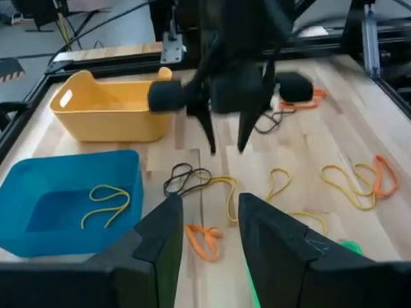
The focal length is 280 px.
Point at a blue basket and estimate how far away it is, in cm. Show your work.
Location: (11, 213)
Edges: (55, 156), (64, 254)
Apparent span = sqrt((64 - 55)^2 + (254 - 156)^2) = 98 px
Actual span ≈ 13.7 cm
Depth = focal length * actual span / apparent span = 280 * 13.7 / 98 = 39.1 cm
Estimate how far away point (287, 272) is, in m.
0.066
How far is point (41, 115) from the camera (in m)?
0.598
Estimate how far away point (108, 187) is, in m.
0.428
